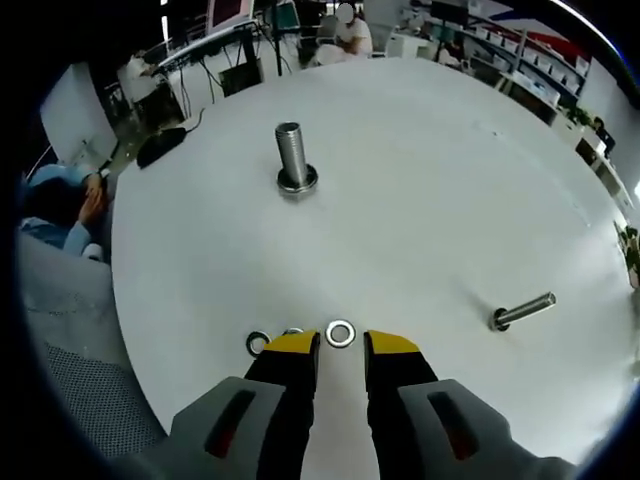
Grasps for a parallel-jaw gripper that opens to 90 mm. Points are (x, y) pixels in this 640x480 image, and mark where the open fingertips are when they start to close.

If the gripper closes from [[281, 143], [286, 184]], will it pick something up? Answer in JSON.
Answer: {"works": true}

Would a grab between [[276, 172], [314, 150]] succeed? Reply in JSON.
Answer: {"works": true}

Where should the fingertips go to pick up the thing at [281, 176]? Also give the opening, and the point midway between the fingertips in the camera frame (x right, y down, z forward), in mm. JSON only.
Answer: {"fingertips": [[262, 158], [327, 162]], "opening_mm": 56, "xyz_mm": [-32, -62, 157]}

